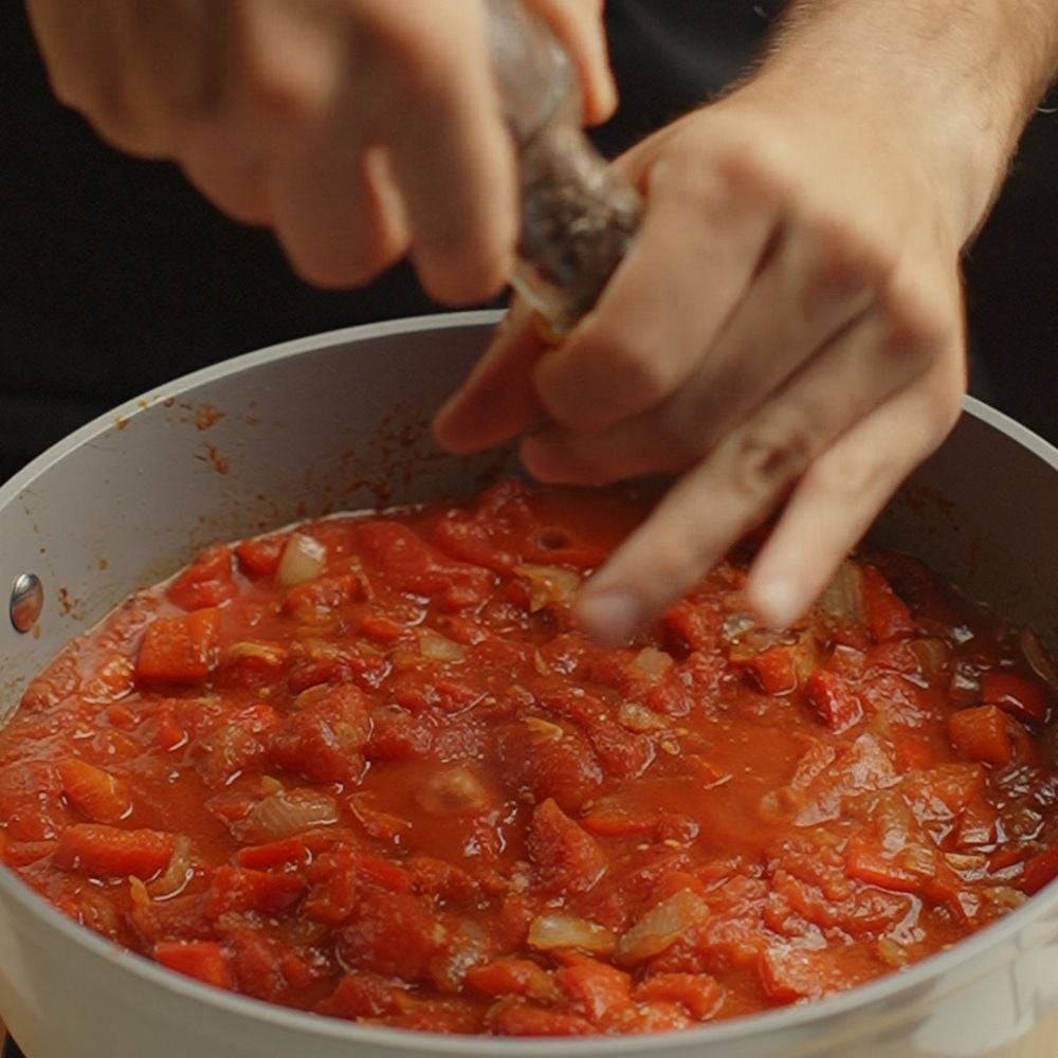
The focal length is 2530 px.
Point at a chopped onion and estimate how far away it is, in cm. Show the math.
Pixel: (285, 816)
Endpoints: (232, 831), (333, 802)
Span in the image = √((333 - 232)² + (831 - 802)²) = 105 px
Physical span ≈ 2.2 cm
Depth = focal length · physical span / span in the image = 2530 · 2.2 / 105 = 53.0 cm
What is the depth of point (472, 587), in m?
0.601
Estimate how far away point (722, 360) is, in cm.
43.1
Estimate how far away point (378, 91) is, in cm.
37.3
